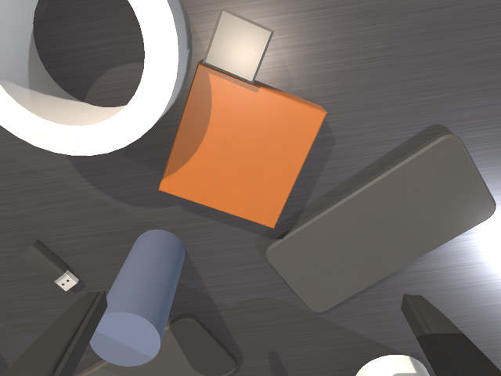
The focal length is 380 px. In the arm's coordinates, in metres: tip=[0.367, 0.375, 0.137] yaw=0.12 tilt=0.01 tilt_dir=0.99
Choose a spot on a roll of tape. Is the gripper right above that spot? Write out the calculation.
Roll of tape: at (74, 118)
Where the gripper would land: (251, 176)
Error right in the image ≈ -0.095 m
Error up in the image ≈ 0.037 m
Image right, in the arm's axes = (cos(yaw), sin(yaw)) = (cos(0.12), sin(0.12)) = (0.993, 0.120)
Image up, in the arm's axes = (-sin(yaw), cos(yaw)) = (-0.120, 0.993)
Move = error right · image right + error up · image up = -0.095 · (0.993, 0.120) + 0.037 · (-0.120, 0.993) = (-0.099, 0.025) m
Goal = tip + move = (0.367, 0.375) + (-0.099, 0.025) = (0.268, 0.400) m
Length of the move = √((-0.099)² + 0.025²) = 0.102 m
Lined up (within 0.02 m)? 0.102 ≥ 0.02, so no
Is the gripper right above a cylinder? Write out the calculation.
Cylinder: at (140, 301)
Where the gripper would land: (251, 176)
Error right in the image ≈ -0.059 m
Error up in the image ≈ -0.051 m
Image right, in the arm's axes = (cos(yaw), sin(yaw)) = (cos(0.12), sin(0.12)) = (0.993, 0.120)
Image up, in the arm's axes = (-sin(yaw), cos(yaw)) = (-0.120, 0.993)
Move = error right · image right + error up · image up = -0.059 · (0.993, 0.120) + (-0.051) · (-0.120, 0.993) = (-0.052, -0.058) m
Goal = tip + move = (0.367, 0.375) + (-0.052, -0.058) = (0.315, 0.317) m
Length of the move = √((-0.052)² + (-0.058)²) = 0.078 m
Lined up (within 0.02 m)? 0.078 ≥ 0.02, so no
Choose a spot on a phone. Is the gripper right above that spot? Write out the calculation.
Phone: at (383, 224)
Where the gripper would land: (251, 176)
Error right in the image ≈ 0.092 m
Error up in the image ≈ -0.040 m
Image right, in the arm's axes = (cos(yaw), sin(yaw)) = (cos(0.12), sin(0.12)) = (0.993, 0.120)
Image up, in the arm's axes = (-sin(yaw), cos(yaw)) = (-0.120, 0.993)
Move = error right · image right + error up · image up = 0.092 · (0.993, 0.120) + (-0.040) · (-0.120, 0.993) = (0.096, -0.029) m
Goal = tip + move = (0.367, 0.375) + (0.096, -0.029) = (0.463, 0.346) m
Length of the move = √(0.096² + (-0.029)²) = 0.100 m
Lined up (within 0.02 m)? 0.100 ≥ 0.02, so no
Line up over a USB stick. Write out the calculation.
USB stick: at (48, 265)
Where the gripper would land: (251, 176)
Error right in the image ≈ -0.142 m
Error up in the image ≈ -0.075 m
Image right, in the arm's axes = (cos(yaw), sin(yaw)) = (cos(0.12), sin(0.12)) = (0.993, 0.120)
Image up, in the arm's axes = (-sin(yaw), cos(yaw)) = (-0.120, 0.993)
Move = error right · image right + error up · image up = -0.142 · (0.993, 0.120) + (-0.075) · (-0.120, 0.993) = (-0.132, -0.092) m
Goal = tip + move = (0.367, 0.375) + (-0.132, -0.092) = (0.235, 0.283) m
Length of the move = √((-0.132)² + (-0.092)²) = 0.161 m
Lined up to begin with (within 0.02 m)? 0.161 ≥ 0.02, so no
